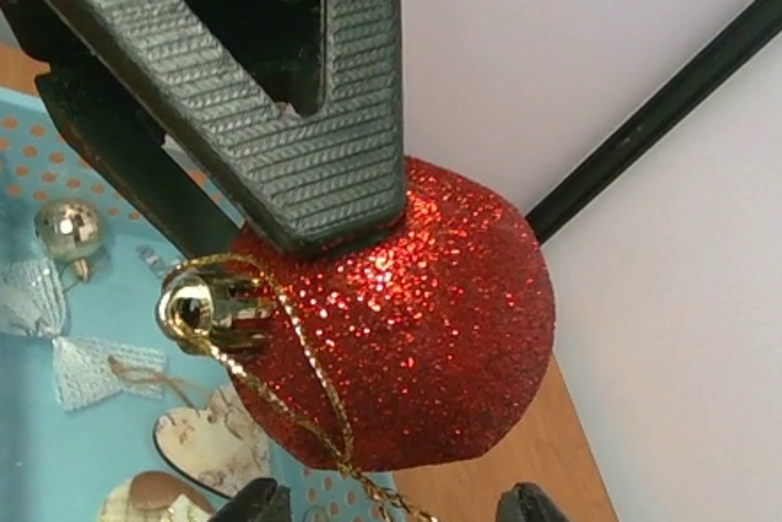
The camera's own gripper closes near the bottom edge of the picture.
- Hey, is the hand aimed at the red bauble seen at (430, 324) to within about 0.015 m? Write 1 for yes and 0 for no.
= 0
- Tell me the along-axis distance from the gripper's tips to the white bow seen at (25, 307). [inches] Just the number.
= 9.8
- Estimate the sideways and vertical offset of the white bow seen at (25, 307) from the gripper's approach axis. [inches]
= left 8.0; down 4.6
